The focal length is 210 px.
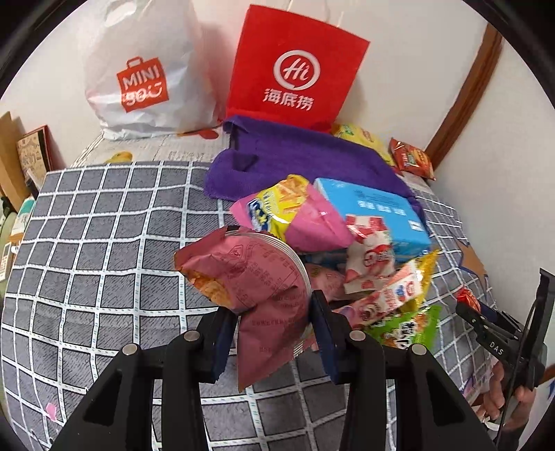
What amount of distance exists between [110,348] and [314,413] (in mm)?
175

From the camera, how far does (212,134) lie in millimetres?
362

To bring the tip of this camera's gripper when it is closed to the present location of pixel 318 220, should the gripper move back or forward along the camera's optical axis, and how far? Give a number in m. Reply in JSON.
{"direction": "forward", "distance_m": 0.051}

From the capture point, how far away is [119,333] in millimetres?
130

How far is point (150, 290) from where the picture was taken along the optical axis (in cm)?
16.3

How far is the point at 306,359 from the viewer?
158 mm

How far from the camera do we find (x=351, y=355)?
6.7 centimetres

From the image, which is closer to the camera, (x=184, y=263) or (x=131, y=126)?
(x=184, y=263)

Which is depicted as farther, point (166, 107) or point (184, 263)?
point (166, 107)

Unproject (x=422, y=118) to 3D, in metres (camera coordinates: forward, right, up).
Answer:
(0.478, 0.482, 0.396)

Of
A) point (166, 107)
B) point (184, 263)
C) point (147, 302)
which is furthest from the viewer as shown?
point (166, 107)

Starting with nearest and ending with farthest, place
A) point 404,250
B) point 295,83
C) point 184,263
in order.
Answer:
point 184,263
point 404,250
point 295,83

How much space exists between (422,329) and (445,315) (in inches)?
5.46

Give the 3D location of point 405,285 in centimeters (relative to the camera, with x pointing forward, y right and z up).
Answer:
(17.0, 12.4, -4.2)

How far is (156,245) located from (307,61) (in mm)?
386

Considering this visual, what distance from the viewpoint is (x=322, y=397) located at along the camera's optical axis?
139 mm

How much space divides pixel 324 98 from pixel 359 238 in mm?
325

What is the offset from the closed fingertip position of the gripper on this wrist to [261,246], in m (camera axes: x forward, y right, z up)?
(-0.033, -0.006, 0.032)

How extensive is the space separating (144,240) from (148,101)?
0.846ft

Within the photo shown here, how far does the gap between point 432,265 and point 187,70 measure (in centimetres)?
44.5

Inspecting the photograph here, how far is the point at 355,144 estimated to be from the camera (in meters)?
0.42

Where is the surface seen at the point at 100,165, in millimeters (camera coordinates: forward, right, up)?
(219, -253, 110)

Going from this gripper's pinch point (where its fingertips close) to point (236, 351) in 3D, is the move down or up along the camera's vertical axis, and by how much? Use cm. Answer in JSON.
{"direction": "down", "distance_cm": 4.9}

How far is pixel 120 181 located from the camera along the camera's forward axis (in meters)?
0.22

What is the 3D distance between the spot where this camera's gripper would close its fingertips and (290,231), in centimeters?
6.8

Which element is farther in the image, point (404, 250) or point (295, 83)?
point (295, 83)

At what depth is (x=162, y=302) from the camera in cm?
16.1
